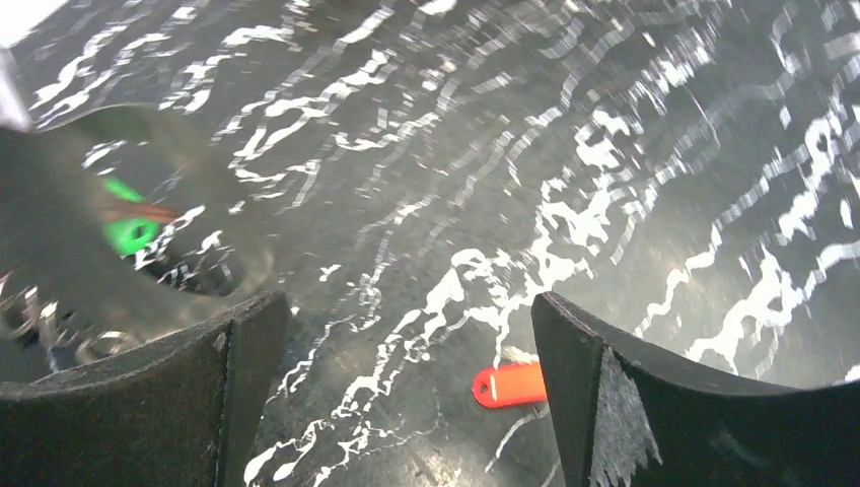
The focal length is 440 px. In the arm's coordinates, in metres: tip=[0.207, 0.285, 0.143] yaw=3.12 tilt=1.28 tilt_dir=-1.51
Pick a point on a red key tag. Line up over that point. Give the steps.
Red key tag: pixel (506, 386)
Spot straight below the gripper: (469, 358)
Gap right in the image ≈ 0.021 m
Gap up in the image ≈ -0.018 m
Image right, in the arm's axes = (cos(yaw), sin(yaw)) = (cos(3.12), sin(3.12)) = (-1.000, 0.022)
Image up, in the arm's axes = (-sin(yaw), cos(yaw)) = (-0.022, -1.000)
Move = gap right × image right + gap up × image up = 0.021 × (-1.000, 0.022) + (-0.018) × (-0.022, -1.000) = (-0.021, 0.018) m
Target = tip + move = (0.207, 0.285) + (-0.021, 0.018) = (0.186, 0.303) m
Length of the move = √((-0.021)² + 0.018²) = 0.028 m
Already lined up (within 0.02 m)? 0.028 ≥ 0.02, so no
